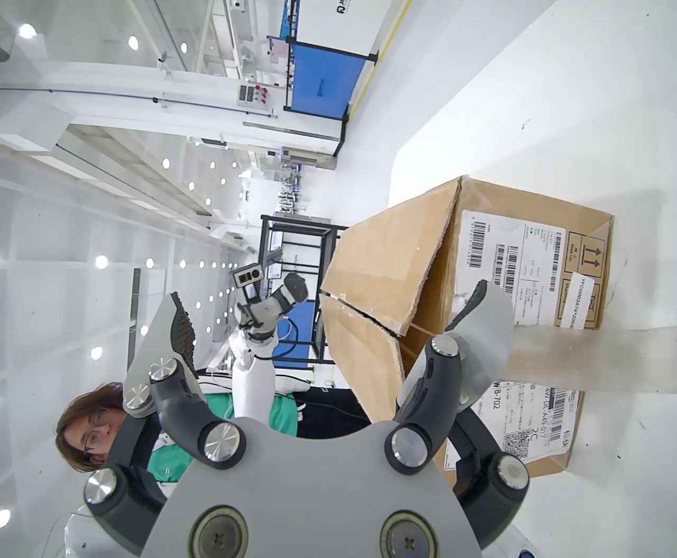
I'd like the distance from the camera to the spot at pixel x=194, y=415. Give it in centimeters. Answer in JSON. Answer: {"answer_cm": 6.7}
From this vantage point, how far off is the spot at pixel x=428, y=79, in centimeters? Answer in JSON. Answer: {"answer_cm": 184.8}
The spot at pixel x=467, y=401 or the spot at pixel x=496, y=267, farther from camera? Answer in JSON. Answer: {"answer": "spot at pixel x=496, y=267"}
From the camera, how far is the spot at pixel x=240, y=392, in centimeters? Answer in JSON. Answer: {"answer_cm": 57.1}
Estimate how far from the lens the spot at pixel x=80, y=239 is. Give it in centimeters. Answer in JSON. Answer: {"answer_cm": 327.1}
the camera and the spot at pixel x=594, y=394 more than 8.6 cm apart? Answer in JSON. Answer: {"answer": true}
